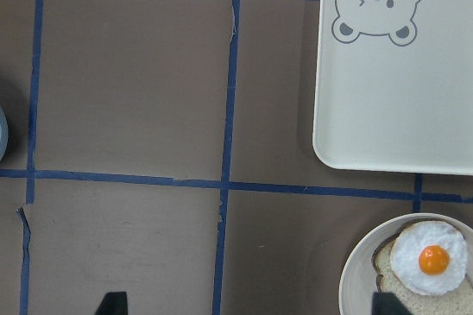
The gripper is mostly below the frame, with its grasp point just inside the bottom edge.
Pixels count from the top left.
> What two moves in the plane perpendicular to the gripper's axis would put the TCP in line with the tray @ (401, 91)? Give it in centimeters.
21.8 cm to the right; 10.4 cm up
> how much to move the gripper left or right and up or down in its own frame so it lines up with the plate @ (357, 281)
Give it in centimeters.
16.4 cm to the right; 13.1 cm down
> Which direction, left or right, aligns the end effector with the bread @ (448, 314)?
right
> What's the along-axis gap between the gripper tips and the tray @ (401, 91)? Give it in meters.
about 0.346 m
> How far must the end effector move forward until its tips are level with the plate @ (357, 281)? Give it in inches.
about 12.7 in
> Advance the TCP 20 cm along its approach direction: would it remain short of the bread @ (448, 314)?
yep
